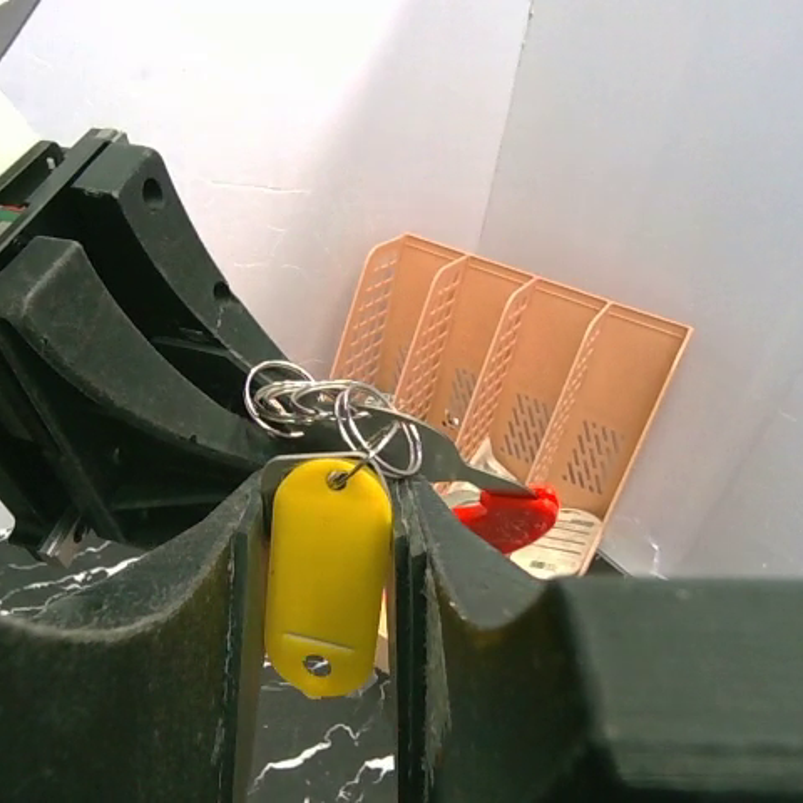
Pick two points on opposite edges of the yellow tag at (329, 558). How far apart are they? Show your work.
Actual span ~ 4.4 cm
Opposite edges: (322, 697), (335, 458)
Span in pixels = sqrt((335 - 322)**2 + (697 - 458)**2) = 239 px
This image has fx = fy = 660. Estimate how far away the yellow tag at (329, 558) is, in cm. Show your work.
Depth = focal length * actual span / span in pixels = 660 * 4.4 / 239 = 12.2 cm
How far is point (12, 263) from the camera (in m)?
0.130
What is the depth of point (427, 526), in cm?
10.5
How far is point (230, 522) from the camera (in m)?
0.106
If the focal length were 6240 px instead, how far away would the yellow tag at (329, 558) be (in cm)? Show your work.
Depth = focal length * actual span / span in pixels = 6240 * 4.4 / 239 = 114.9 cm
